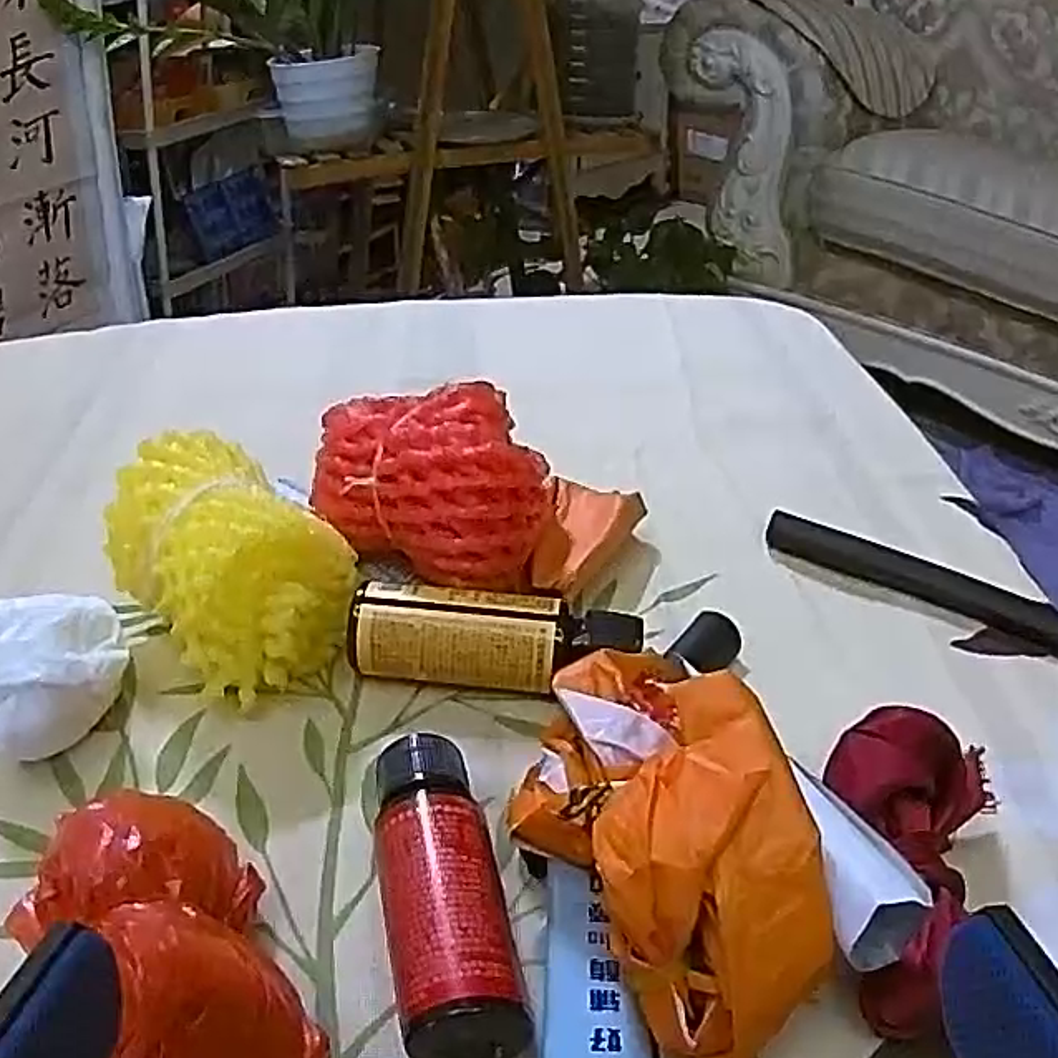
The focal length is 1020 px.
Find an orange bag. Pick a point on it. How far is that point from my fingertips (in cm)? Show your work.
Where the fingertips would meet: pixel (527, 914), depth ~ 13.1 cm
Orange bag: pixel (665, 788), depth ~ 17.3 cm
Ahead = object depth - fingertip depth = 17.3 - 13.1 = 4.2 cm
Right of the fingertips ~ 2.4 cm
Down from the fingertips ~ -1.1 cm
Distance = sqrt(ahead**2 + right**2 + down**2) = sqrt(4.2**2 + 2.4**2 + (-1.1)**2) = 5.0 cm
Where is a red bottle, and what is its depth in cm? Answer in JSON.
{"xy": [453, 959], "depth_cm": 17.4}
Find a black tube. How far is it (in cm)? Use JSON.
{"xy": [849, 556], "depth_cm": 29.1}
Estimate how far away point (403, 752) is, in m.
0.216
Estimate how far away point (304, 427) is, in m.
0.366
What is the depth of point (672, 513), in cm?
32.0
